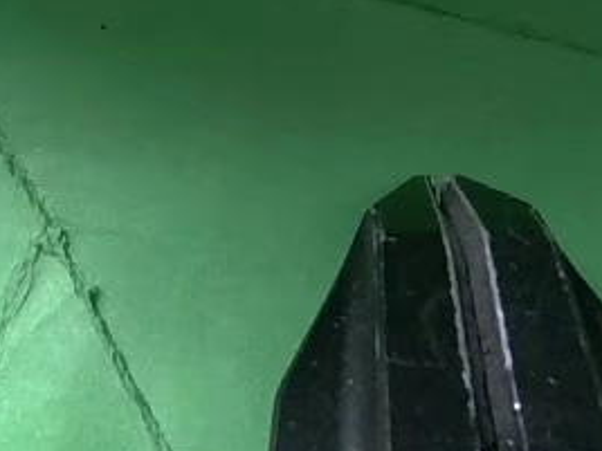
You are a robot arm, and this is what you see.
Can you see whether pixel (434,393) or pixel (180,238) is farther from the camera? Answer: pixel (180,238)
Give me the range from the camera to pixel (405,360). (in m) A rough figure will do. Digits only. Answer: 0.06
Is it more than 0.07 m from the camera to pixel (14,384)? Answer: yep
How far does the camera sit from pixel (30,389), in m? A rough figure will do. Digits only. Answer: 0.09
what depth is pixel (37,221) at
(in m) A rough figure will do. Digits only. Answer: 0.10
